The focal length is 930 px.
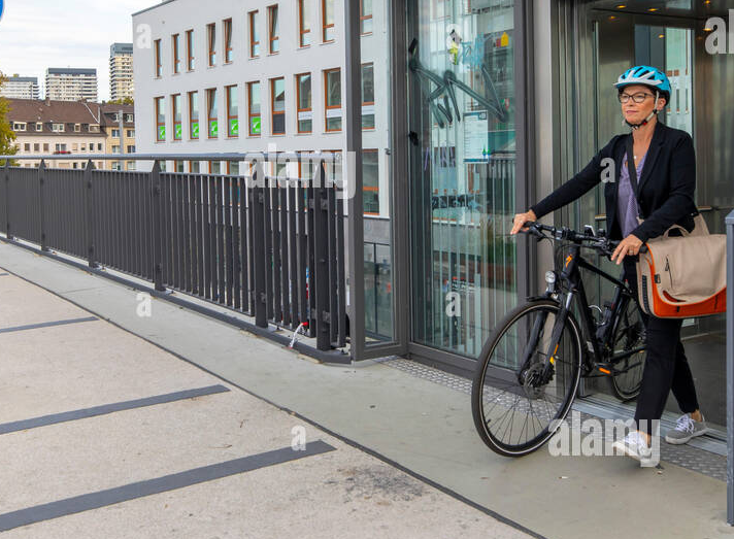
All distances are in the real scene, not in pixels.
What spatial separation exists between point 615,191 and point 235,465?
219 centimetres

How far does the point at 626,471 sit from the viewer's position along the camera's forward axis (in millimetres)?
4300

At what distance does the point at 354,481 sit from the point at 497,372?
83cm

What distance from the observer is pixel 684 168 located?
4.14 m

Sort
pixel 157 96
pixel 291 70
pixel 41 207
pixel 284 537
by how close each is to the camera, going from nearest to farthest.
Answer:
1. pixel 284 537
2. pixel 41 207
3. pixel 291 70
4. pixel 157 96

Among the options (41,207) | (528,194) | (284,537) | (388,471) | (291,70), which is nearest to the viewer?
(284,537)

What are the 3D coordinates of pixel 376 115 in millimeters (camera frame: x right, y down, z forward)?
(65, -1056, 6392)

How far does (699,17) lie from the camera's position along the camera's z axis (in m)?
6.31

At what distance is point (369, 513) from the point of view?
150 inches

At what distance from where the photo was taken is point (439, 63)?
5.98 m

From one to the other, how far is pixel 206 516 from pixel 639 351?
2.34 m

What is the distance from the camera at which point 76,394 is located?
18.4ft

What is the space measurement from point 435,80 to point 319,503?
3.11 meters

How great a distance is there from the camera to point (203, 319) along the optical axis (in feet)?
25.5

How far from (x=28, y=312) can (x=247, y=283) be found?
2.26 meters

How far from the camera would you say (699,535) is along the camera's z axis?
360cm

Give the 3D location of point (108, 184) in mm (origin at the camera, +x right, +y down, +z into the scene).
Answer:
(-2748, -898, 9746)

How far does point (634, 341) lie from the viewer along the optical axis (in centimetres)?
481

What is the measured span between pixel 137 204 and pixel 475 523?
20.3 feet

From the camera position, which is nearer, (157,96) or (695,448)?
(695,448)

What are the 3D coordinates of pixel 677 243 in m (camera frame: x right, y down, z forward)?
(1.31, -0.11, 4.06)

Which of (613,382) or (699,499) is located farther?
(613,382)
